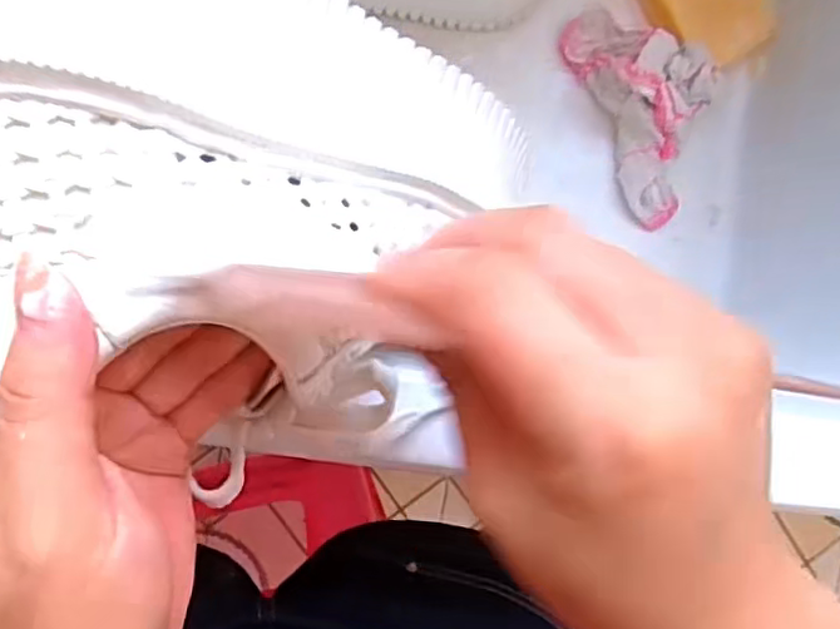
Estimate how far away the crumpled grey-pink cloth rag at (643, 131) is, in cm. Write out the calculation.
Edges: (580, 12), (670, 221)
Real span ≈ 12.7 cm
Span in the image = √((670 - 580)² + (221 - 12)²) = 228 px
Focal length ≈ 750 px
Depth = focal length · real span / span in the image = 750 · 12.7 / 228 = 41.8 cm
